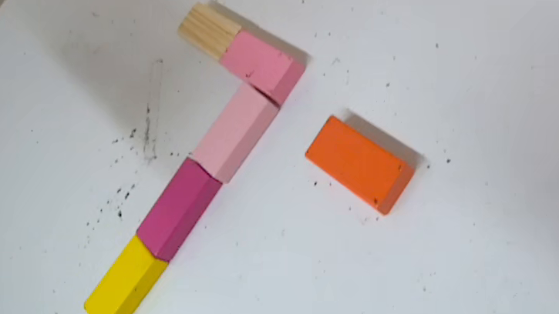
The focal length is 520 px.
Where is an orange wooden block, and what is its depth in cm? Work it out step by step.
Location: (345, 154)
Endpoints: (317, 136), (401, 192)
Apparent size = √((401 - 317)² + (192 - 136)²) = 101 px
True size ≈ 6.1 cm
Distance = focal length × true size / apparent size = 520 × 6.1 / 101 = 31.4 cm
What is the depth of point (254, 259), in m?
0.319
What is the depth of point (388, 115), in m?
0.314
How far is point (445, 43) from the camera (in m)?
0.314
